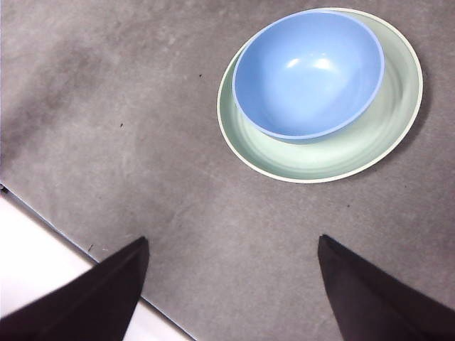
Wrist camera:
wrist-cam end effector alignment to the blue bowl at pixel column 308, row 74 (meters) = right: 0.085, up: 0.041
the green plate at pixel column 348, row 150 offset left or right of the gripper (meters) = right: 0.114
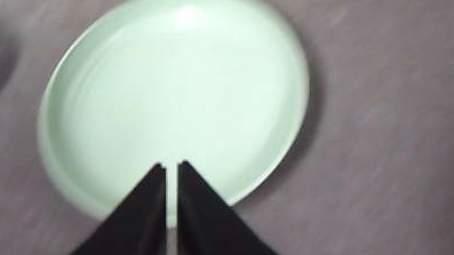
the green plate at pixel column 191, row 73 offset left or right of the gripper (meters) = right: 0.017
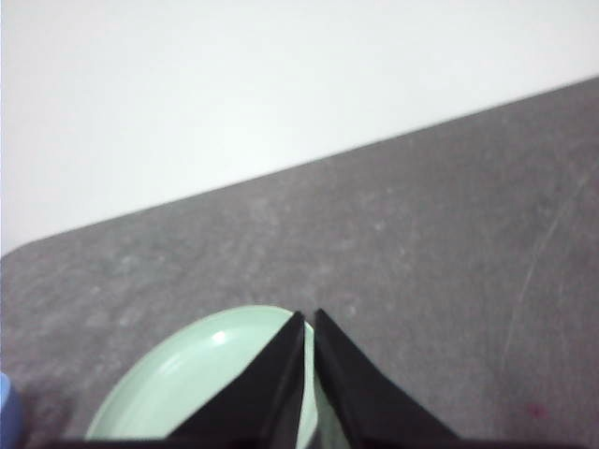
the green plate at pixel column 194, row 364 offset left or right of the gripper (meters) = left: 0.107
